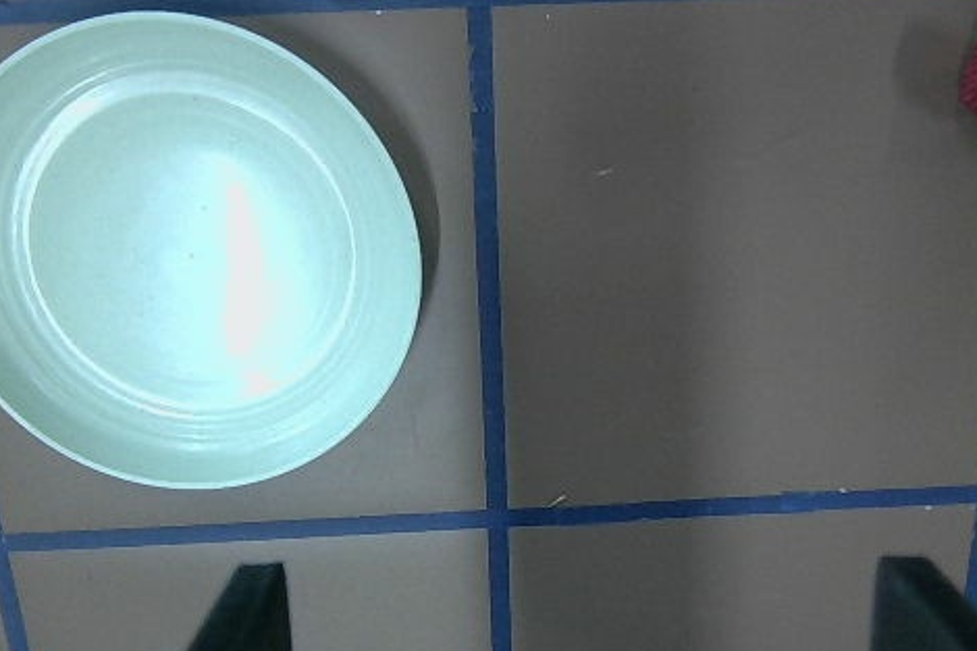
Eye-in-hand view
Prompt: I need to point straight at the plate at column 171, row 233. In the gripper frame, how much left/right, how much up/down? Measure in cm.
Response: Left: 16.1 centimetres, up: 3.2 centimetres.

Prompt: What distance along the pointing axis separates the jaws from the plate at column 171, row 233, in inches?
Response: 10.3 inches.

